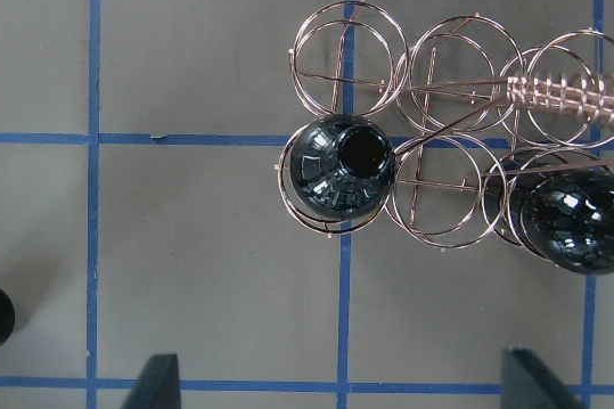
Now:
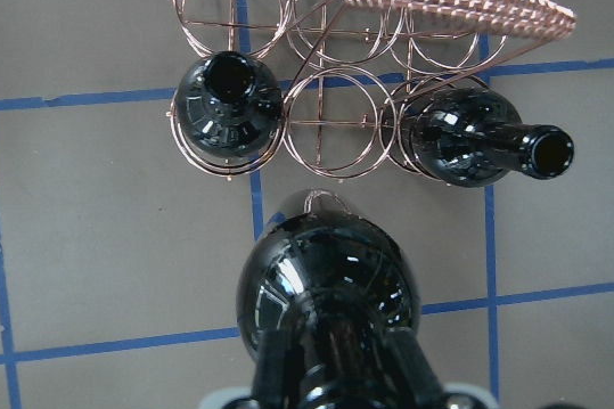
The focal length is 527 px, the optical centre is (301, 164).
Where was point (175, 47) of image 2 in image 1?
[282, 96]
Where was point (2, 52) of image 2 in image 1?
[120, 90]
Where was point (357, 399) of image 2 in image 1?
moved
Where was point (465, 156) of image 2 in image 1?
[586, 243]
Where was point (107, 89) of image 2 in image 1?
[212, 132]
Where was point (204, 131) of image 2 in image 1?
[315, 190]
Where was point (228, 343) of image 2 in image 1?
[302, 397]
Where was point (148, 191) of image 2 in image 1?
[240, 235]
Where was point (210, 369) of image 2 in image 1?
out of view
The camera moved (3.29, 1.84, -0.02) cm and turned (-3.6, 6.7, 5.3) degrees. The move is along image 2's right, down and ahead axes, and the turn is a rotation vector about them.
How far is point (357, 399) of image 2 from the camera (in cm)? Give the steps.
Same point in image 1: it moved, so can't triangulate
Estimated depth ≈ 11.7 cm
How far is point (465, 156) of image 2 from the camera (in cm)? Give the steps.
Same point in image 1: (586, 243)
Lens distortion: small
Corrected for the turn = (586, 243) rotated by (3.6, -6.7, -5.3) degrees = (514, 184)
Disparity in x = 514 - 465 = 49 px
Pixels from centre = 514 - 301 = 213 px
Depth = (focal length × move right - pixels from centre × move ahead) / disparity = (527 × 3.29 - 213 × (-0.02)) / 49 = (1733.83 - (-4.26)) / 49 = 1738.09 / 49 = 35.5 cm
